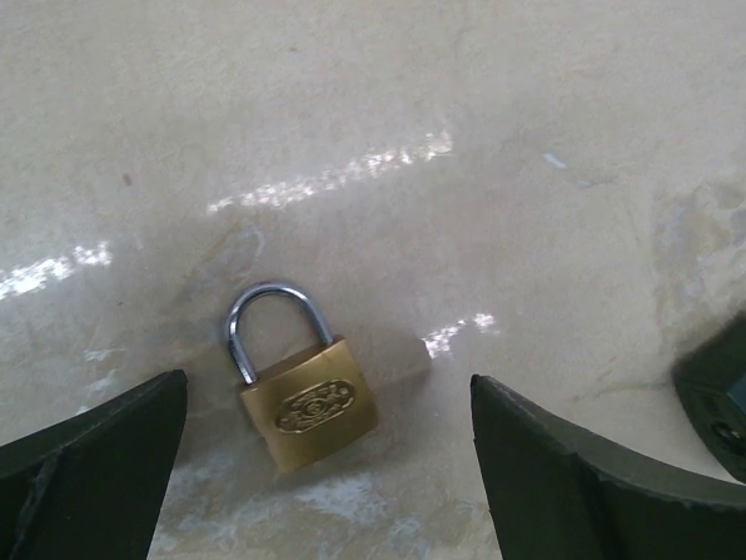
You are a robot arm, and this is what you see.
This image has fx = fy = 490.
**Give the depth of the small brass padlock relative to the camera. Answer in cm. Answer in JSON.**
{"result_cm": 15.0}

